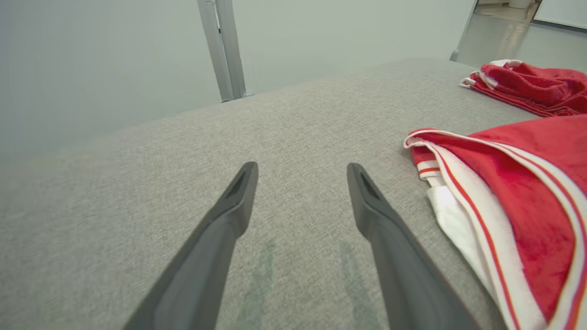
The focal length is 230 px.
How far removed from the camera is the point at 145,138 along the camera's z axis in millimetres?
247

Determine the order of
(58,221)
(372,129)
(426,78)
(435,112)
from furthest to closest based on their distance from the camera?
1. (426,78)
2. (435,112)
3. (372,129)
4. (58,221)

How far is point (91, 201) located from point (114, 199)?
0.061 ft

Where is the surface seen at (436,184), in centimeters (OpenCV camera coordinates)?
(11.0, 2.1, 17.1)

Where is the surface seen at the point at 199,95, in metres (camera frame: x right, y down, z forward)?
(-0.242, -0.159, 0.573)

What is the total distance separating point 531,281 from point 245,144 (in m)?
0.223

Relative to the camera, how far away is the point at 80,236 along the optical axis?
0.146 meters

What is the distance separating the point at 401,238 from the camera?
0.070 m

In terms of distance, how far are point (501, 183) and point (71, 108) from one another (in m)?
0.691

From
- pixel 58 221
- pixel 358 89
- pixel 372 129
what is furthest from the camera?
pixel 358 89

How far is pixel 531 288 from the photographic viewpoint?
113 mm

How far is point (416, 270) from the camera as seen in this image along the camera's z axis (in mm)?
61

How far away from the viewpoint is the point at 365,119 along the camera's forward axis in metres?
0.252

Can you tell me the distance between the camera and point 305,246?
13.8cm

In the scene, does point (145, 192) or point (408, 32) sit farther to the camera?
point (408, 32)

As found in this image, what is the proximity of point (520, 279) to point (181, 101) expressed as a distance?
2.086 ft

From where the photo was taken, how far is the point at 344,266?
0.128 metres

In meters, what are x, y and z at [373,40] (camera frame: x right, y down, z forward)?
(0.261, -0.383, 0.727)

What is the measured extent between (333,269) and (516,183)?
0.136 metres

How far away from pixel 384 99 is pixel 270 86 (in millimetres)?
436

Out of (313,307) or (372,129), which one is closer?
(313,307)

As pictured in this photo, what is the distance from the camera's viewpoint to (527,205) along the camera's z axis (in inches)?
5.24

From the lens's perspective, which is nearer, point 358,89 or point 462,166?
point 462,166
